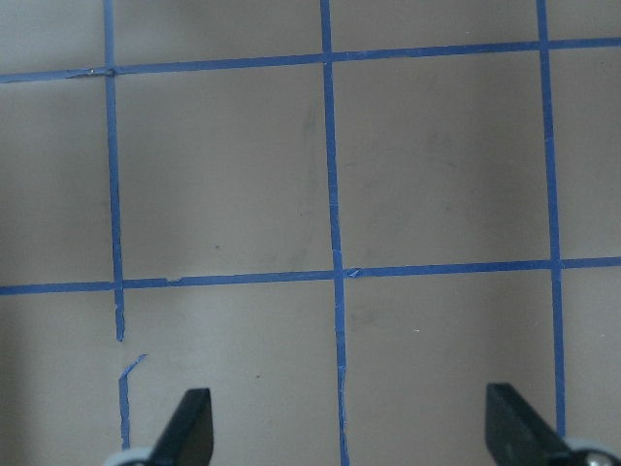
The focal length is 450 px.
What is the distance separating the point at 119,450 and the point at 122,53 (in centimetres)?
43.2

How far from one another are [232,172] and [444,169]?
0.228 meters

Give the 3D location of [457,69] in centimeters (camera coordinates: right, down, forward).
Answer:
(15.5, -17.6, 48.0)

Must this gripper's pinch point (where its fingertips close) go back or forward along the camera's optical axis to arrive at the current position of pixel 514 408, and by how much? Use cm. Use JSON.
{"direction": "back", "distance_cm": 3.4}

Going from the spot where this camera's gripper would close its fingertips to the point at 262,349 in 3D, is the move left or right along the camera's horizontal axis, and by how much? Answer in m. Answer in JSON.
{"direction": "left", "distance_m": 0.065}

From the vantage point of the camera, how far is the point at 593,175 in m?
0.477

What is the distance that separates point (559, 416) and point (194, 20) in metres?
0.578

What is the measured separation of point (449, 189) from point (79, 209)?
1.314 ft

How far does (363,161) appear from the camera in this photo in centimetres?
48.3

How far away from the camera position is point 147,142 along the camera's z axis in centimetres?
48.7

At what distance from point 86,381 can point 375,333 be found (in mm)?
317

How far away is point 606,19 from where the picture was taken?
476mm

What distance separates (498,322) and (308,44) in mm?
361

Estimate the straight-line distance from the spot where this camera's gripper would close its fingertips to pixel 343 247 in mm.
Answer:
327

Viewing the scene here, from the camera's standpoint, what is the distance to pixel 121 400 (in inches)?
19.15

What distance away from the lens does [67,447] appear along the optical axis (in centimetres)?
48.8

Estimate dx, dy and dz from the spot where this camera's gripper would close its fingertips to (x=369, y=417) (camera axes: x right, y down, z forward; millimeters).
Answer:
(49, 139, 323)

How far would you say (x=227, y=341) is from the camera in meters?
0.486

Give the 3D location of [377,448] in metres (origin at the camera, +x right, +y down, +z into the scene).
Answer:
(0.071, 0.230, 0.483)

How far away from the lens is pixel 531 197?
479mm

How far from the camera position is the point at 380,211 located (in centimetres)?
48.3

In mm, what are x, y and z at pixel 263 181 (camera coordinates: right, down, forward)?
(-52, -58, 485)
